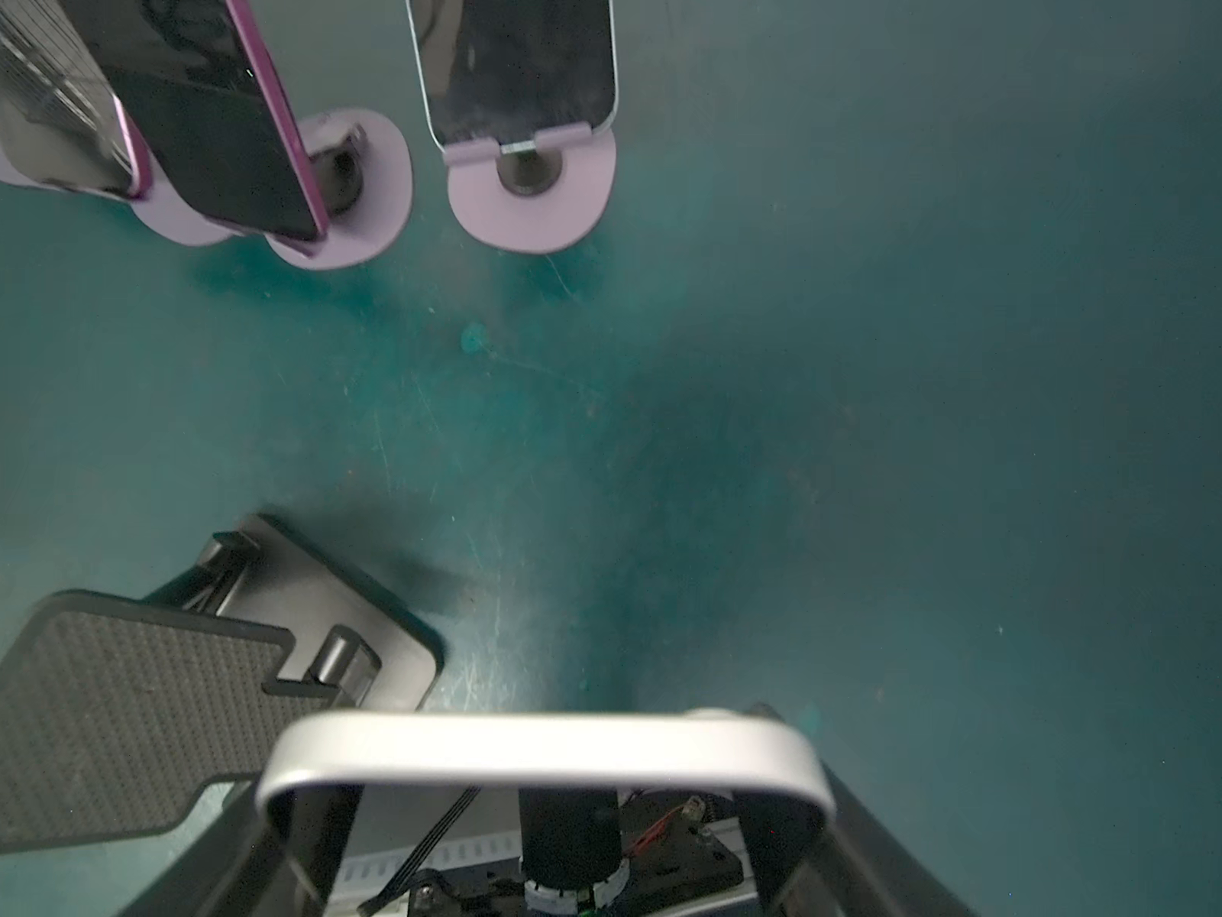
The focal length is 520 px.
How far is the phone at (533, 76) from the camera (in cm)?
18.5
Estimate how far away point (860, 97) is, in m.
0.248
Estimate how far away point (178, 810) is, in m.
0.159
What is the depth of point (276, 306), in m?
0.262
